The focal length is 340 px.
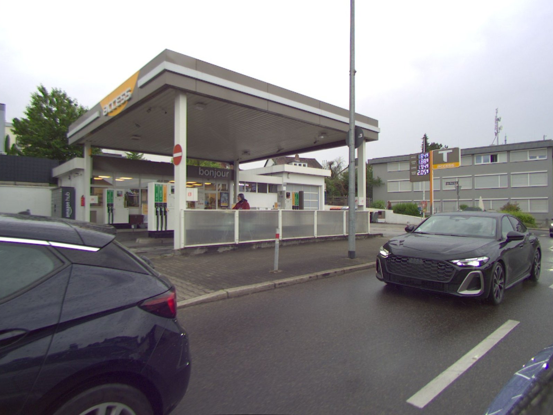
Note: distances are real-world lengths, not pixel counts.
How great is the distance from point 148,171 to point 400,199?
45.7 meters

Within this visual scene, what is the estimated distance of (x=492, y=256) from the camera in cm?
552

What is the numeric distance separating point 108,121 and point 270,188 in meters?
15.9

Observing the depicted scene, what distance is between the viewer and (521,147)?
153 ft

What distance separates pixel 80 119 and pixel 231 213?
935 centimetres

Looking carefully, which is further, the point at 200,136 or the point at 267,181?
the point at 267,181

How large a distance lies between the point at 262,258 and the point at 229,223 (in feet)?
6.36

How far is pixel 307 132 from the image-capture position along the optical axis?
15.8 metres

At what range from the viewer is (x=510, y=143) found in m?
47.0

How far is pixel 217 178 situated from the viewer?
21866 millimetres

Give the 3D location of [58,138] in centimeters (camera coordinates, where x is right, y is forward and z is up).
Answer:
(-1531, 2298, 467)

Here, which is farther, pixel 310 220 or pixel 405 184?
pixel 405 184

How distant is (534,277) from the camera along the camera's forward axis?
7.70 metres

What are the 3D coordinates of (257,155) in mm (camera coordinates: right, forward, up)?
(-1211, 21198, 3101)

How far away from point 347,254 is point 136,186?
43.5ft

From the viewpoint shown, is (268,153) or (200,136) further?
(268,153)

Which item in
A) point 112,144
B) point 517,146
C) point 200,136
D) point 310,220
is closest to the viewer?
point 310,220

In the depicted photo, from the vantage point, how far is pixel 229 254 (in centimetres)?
949

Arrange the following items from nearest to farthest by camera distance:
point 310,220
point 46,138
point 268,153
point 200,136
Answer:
point 310,220
point 200,136
point 268,153
point 46,138

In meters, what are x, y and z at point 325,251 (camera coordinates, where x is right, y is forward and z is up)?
(1.44, 10.40, -1.26)

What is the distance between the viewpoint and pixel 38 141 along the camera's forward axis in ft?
75.3

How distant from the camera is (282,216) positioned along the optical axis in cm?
1183

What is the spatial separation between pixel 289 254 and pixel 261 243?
173 centimetres
